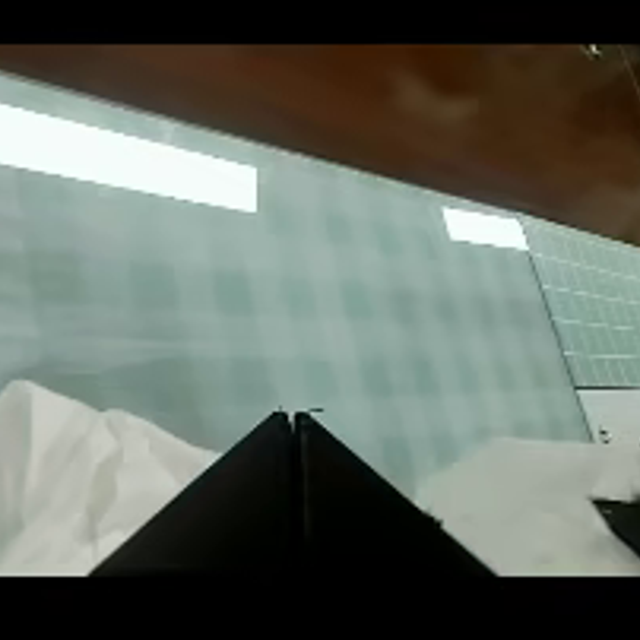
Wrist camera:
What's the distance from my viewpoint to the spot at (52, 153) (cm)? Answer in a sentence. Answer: Relative to the camera, the spot at (52, 153) sits at a depth of 55.3 centimetres.
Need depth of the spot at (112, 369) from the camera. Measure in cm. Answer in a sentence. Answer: The spot at (112, 369) has a depth from the camera of 52.8 centimetres.
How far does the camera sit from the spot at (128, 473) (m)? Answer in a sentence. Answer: The spot at (128, 473) is at a depth of 0.510 metres.
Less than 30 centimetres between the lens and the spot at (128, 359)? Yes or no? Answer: no
